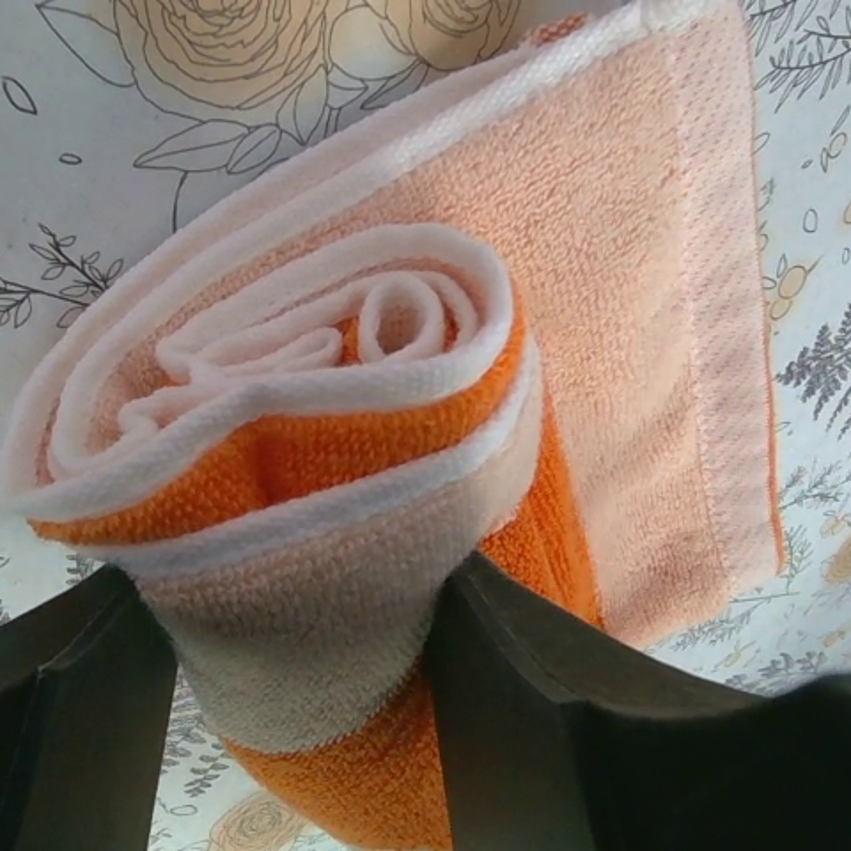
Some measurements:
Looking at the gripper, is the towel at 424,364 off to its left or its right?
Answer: Right
